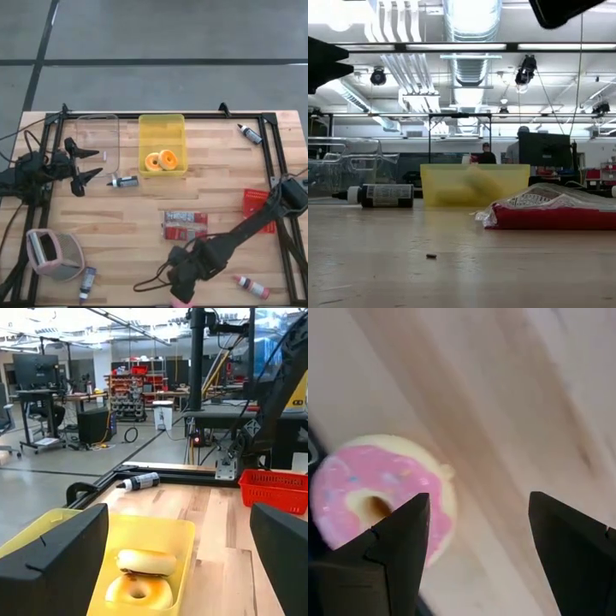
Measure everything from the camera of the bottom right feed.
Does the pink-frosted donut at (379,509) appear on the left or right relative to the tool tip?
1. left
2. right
1.
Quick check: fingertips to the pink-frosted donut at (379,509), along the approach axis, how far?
0.017 m
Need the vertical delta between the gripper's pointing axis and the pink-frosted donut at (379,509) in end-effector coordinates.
down 0.011 m
